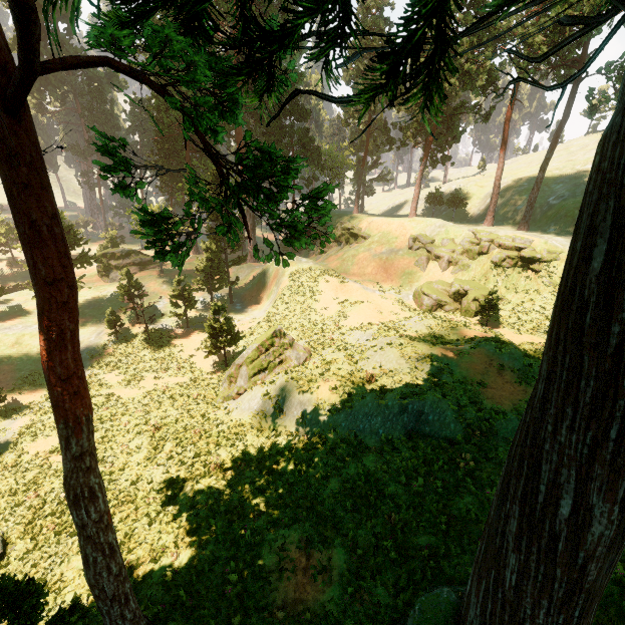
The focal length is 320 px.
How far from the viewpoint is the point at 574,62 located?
35.8 meters

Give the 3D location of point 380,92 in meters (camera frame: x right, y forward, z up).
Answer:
(1.02, 4.77, 3.26)

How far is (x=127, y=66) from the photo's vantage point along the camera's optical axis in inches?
191

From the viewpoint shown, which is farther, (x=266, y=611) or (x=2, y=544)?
(x=2, y=544)

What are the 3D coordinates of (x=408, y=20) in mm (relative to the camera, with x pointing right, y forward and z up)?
(1155, 3844, 3494)

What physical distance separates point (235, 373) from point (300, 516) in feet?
35.8

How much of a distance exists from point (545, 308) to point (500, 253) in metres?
7.21

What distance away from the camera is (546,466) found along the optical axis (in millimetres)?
4514

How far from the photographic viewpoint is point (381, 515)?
11.0 meters

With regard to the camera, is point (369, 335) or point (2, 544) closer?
point (2, 544)

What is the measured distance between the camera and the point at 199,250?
62.5 meters

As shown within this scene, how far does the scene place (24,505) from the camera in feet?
47.4

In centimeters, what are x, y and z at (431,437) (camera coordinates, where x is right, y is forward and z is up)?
(510, 1365, -535)

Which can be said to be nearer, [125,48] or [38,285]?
[125,48]

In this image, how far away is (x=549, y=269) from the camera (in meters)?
31.3

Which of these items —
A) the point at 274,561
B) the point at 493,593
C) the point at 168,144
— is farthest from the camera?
the point at 168,144

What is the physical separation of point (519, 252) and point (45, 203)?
37357 millimetres

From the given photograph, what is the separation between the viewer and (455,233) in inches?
1549

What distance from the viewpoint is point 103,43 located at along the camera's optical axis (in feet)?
12.3

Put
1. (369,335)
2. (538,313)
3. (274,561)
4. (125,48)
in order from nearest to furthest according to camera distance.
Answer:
1. (125,48)
2. (274,561)
3. (369,335)
4. (538,313)

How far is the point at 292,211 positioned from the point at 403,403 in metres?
11.3

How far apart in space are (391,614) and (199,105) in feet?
39.0

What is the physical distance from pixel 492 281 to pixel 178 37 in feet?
119
